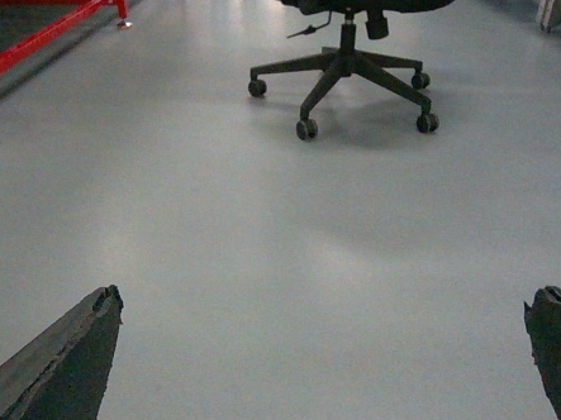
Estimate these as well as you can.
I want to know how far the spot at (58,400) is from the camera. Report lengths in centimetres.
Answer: The spot at (58,400) has a depth from the camera of 8 centimetres.
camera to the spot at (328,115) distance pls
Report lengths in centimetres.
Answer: From where the picture was taken, the spot at (328,115) is about 164 centimetres away.
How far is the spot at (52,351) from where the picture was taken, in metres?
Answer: The range from the camera to the spot at (52,351) is 0.08 metres.
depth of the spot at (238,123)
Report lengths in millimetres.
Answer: The camera sees the spot at (238,123) at a depth of 1584 millimetres.
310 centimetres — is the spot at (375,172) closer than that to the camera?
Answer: yes
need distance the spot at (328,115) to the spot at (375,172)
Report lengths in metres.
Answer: The direct distance between the spot at (328,115) and the spot at (375,172) works out to 0.38 metres.
